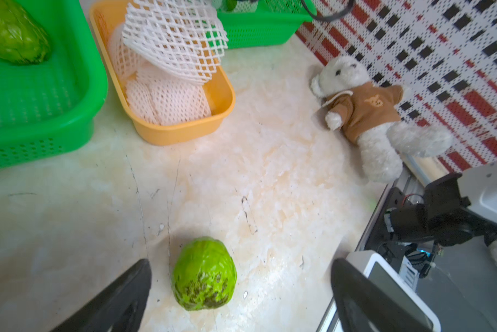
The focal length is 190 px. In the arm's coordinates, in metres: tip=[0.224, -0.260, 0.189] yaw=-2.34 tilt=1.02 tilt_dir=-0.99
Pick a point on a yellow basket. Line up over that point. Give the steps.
Yellow basket: at (107, 12)
Spot straight below the gripper: (203, 273)
Gap right in the image ~ -0.186 m
Gap up in the image ~ 0.339 m
Image right, in the arm's axes = (cos(yaw), sin(yaw)) = (cos(-2.34), sin(-2.34)) = (-0.696, -0.718)
Image up, in the arm's axes = (-sin(yaw), cos(yaw)) = (0.718, -0.696)
Move = gap right * image right + gap up * image up = -0.186 * (-0.696, -0.718) + 0.339 * (0.718, -0.696) = (0.373, -0.102) m
New position = tip + move = (0.224, -0.260) + (0.373, -0.102) = (0.597, -0.362) m
Distance to move = sqrt(0.373**2 + (-0.102)**2) = 0.387 m
Lined up to begin with (within 0.02 m)? 0.387 >= 0.02, so no
